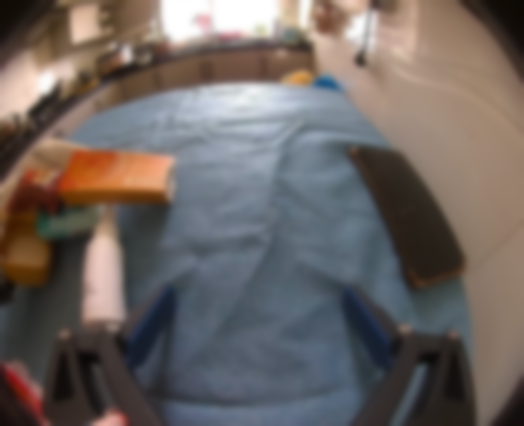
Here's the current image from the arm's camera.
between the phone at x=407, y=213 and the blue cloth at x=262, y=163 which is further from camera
The blue cloth
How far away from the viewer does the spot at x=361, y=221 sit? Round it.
14 centimetres
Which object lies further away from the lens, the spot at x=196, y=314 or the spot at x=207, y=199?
The spot at x=207, y=199
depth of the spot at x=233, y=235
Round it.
14 centimetres
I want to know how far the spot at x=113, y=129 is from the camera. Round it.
28 centimetres
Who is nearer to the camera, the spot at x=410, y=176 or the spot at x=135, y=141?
The spot at x=410, y=176
